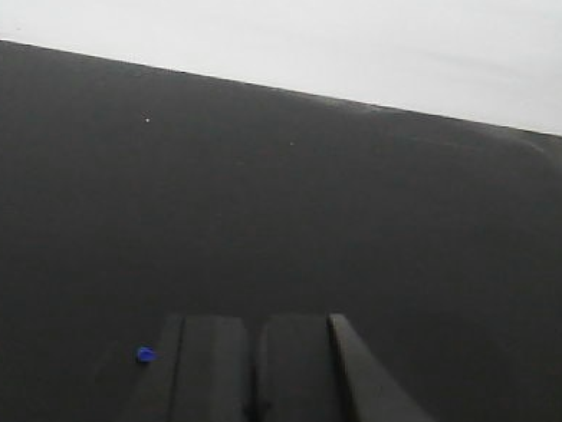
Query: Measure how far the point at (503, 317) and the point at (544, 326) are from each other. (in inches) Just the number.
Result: 1.3
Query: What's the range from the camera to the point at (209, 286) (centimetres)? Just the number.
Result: 57.9
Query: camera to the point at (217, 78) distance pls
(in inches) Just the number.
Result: 34.7
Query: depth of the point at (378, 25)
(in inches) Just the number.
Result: 32.8
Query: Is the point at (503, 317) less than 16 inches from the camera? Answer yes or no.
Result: No.
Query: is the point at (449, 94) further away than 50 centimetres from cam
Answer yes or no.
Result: Yes.
